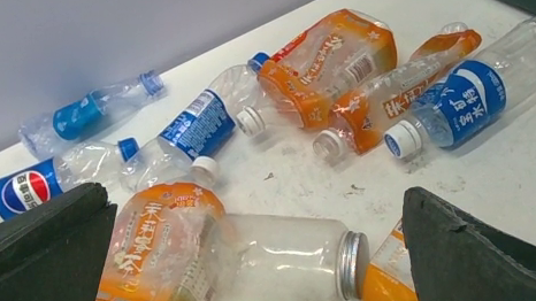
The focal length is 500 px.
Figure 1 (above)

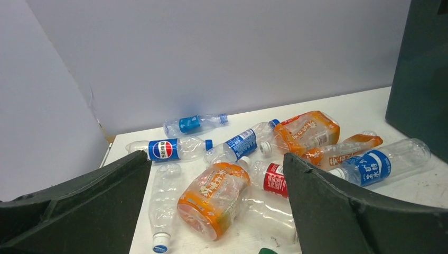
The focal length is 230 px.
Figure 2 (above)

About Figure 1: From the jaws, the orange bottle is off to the left as seen in the photo.
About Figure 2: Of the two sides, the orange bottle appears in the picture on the right.
